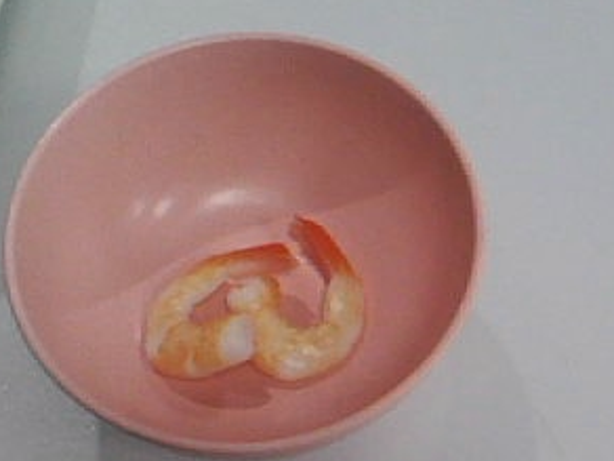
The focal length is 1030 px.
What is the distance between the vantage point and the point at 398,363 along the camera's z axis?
0.999ft

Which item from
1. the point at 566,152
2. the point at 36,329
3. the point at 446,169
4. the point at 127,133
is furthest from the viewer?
the point at 566,152

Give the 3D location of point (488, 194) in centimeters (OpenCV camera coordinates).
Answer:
(6.4, -1.3, 36.6)

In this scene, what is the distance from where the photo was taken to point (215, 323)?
0.322 meters

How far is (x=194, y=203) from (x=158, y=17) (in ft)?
0.325

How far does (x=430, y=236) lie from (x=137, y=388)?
10.0 centimetres

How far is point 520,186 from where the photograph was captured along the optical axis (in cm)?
36.7

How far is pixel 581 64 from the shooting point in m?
0.393

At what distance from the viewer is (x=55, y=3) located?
1.357 ft

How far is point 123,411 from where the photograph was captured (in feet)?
0.965

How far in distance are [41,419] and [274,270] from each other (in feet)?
0.291

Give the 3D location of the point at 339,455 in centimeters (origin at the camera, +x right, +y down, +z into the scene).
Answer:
(1.0, 7.1, 32.1)

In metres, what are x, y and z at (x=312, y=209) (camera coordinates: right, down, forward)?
(0.002, -0.007, 0.347)

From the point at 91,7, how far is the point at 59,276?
0.143 metres

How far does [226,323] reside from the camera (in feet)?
1.050

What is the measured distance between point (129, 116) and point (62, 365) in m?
0.086

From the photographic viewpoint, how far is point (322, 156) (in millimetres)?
343

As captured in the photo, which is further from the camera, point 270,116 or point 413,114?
point 270,116

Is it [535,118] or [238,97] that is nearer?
[238,97]

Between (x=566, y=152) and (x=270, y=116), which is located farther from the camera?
(x=566, y=152)

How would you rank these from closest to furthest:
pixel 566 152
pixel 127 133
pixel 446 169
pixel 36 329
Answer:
pixel 36 329 → pixel 446 169 → pixel 127 133 → pixel 566 152

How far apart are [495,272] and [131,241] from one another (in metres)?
0.122

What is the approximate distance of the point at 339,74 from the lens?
0.325m
